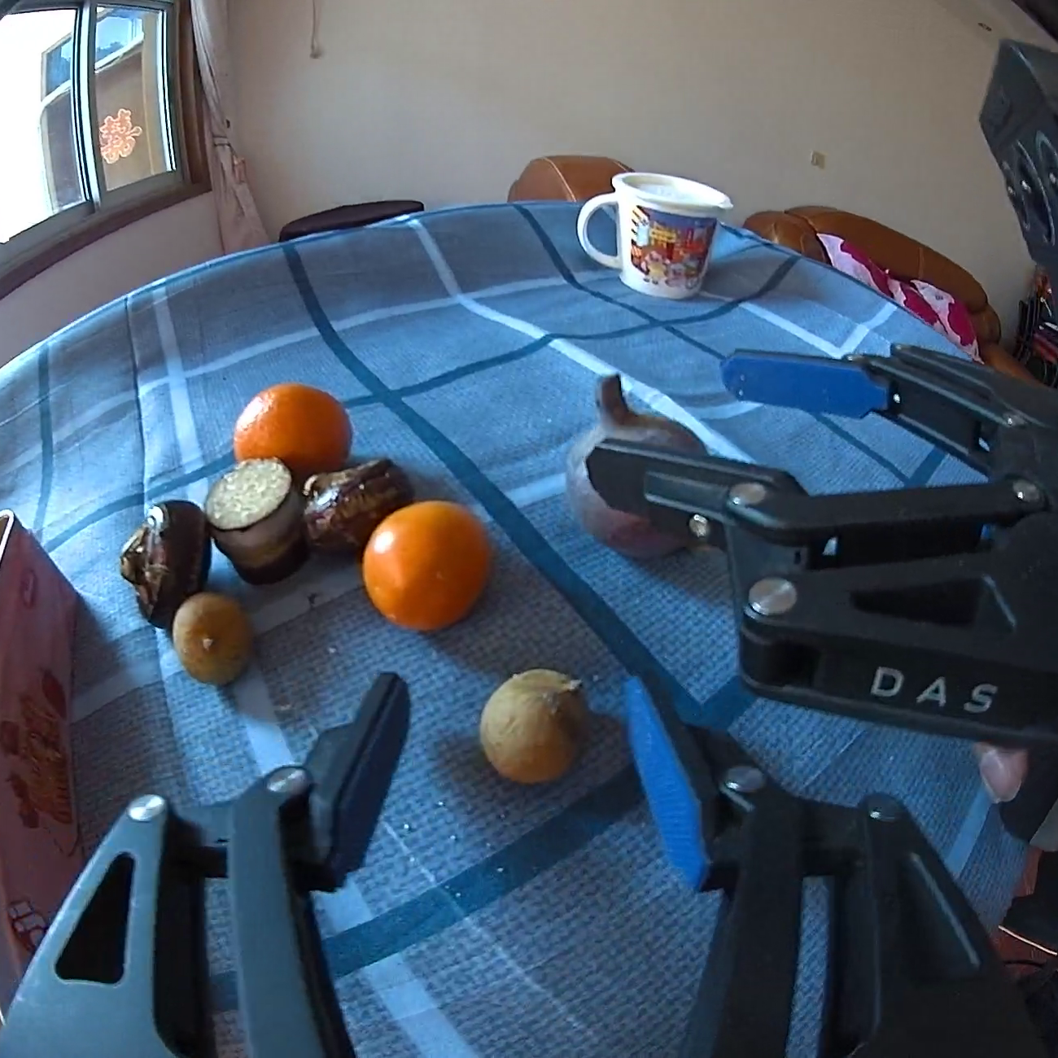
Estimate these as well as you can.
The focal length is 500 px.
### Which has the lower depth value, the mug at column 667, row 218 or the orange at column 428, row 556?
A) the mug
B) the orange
B

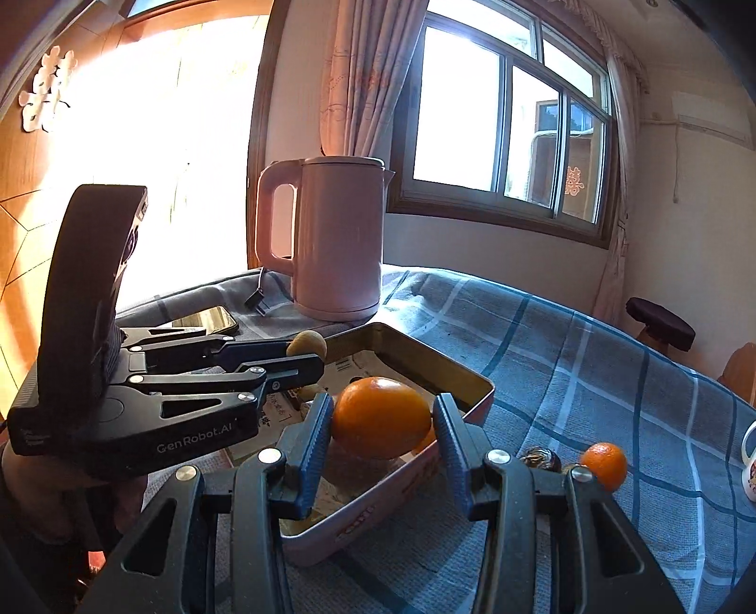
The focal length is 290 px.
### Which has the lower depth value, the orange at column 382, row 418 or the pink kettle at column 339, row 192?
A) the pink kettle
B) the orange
B

